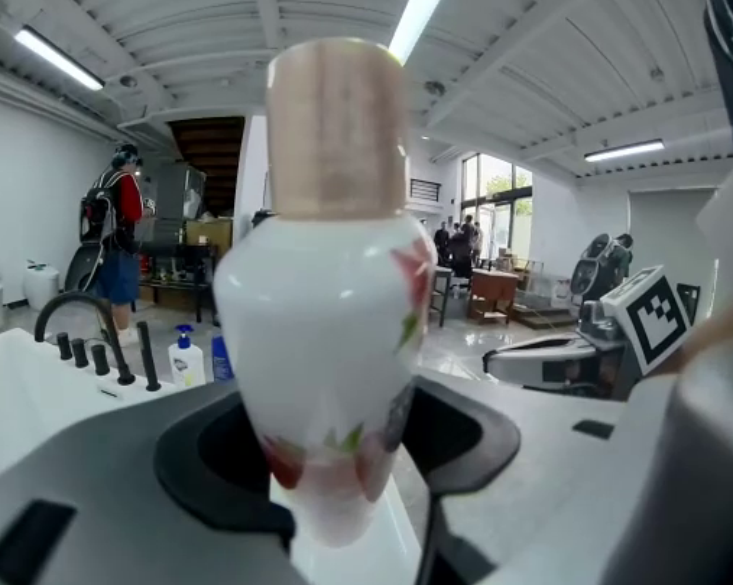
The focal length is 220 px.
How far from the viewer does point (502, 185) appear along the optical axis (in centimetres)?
613.3

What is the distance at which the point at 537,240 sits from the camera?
4.837 m

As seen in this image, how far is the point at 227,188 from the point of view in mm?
3490

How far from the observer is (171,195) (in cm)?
213.8

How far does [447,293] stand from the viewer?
2896 millimetres

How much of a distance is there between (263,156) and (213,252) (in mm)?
2049

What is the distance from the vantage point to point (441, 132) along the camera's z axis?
2.649 metres

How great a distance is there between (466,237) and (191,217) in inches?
189.44

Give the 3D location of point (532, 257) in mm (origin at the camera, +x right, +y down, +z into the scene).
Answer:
(4342, -792, 4986)

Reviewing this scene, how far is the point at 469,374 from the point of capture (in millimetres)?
1828

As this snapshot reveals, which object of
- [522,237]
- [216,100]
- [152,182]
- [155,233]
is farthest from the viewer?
[522,237]

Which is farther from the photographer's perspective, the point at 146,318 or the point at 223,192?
the point at 223,192

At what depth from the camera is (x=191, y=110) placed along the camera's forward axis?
1.682 metres

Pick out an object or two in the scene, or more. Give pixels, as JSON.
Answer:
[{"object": "bottle", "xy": [321, 289]}]

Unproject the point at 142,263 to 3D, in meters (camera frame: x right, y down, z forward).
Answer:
(-3.451, -0.352, 2.344)

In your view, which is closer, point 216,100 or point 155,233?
point 216,100

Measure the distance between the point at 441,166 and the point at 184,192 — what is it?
845.6 centimetres

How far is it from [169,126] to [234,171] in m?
1.368
